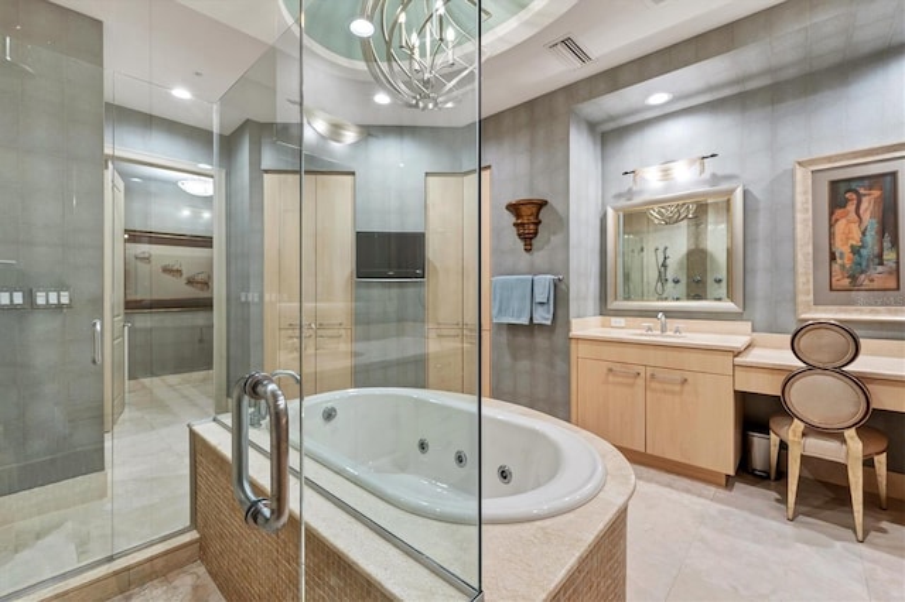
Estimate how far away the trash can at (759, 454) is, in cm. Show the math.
Opposite edges: (757, 431), (757, 475)
True size: about 26.9 cm
Apparent size = 475 - 431 = 44 px
Focal length: about 390 px
Depth = focal length * true size / apparent size = 390 * 26.9 / 44 = 238.4 cm
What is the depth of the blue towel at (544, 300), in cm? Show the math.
Opposite edges: (545, 274), (540, 324)
True size: about 37.7 cm
Apparent size = sqrt((545 - 540)^2 + (324 - 274)^2) = 50 px
Depth = focal length * true size / apparent size = 390 * 37.7 / 50 = 294.1 cm
